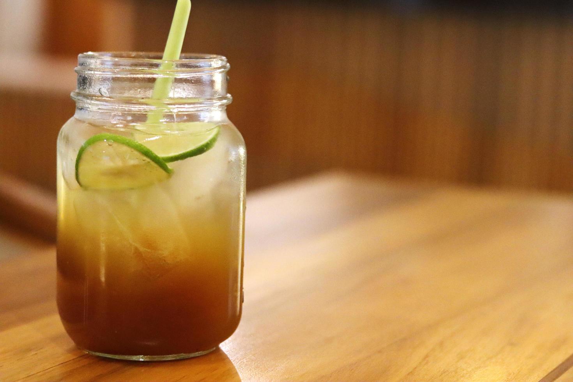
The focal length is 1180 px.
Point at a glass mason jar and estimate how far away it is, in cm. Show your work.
Pixel: (149, 208)
Endpoints: (149, 359), (151, 55)
Apparent size = √((151 − 149)² + (359 − 55)²) = 304 px
Real size ≈ 13.4 cm
Depth = focal length × real size / apparent size = 1180 × 13.4 / 304 = 52.0 cm
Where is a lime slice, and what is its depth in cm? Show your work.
Pixel: (118, 163)
Endpoints: (75, 160), (172, 169)
Apparent size = √((172 − 75)² + (169 − 160)²) = 97 px
Real size ≈ 4.2 cm
Depth = focal length × real size / apparent size = 1180 × 4.2 / 97 = 51.1 cm
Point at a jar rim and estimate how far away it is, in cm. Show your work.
Pixel: (150, 63)
Endpoints: (78, 62), (228, 64)
Apparent size = √((228 − 78)² + (64 − 62)²) = 150 px
Real size ≈ 6.6 cm
Depth = focal length × real size / apparent size = 1180 × 6.6 / 150 = 51.9 cm
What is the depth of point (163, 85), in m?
0.516
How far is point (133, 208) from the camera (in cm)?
50.8
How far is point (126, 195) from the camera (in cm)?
50.8
